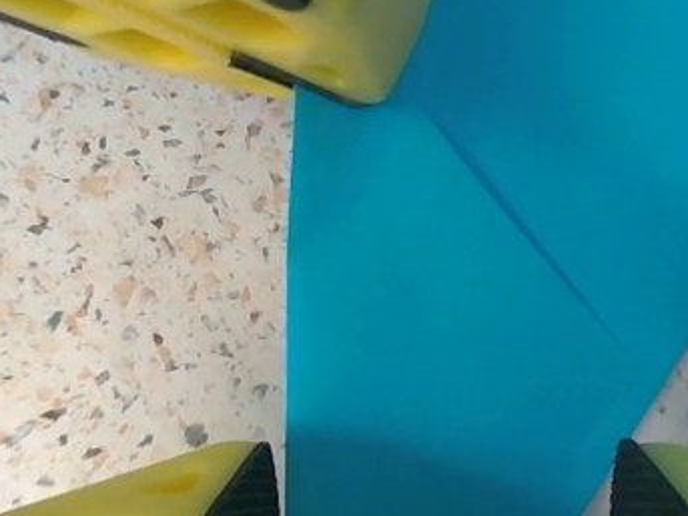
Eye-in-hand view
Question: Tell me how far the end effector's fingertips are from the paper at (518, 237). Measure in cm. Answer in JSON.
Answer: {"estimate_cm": 5.7}

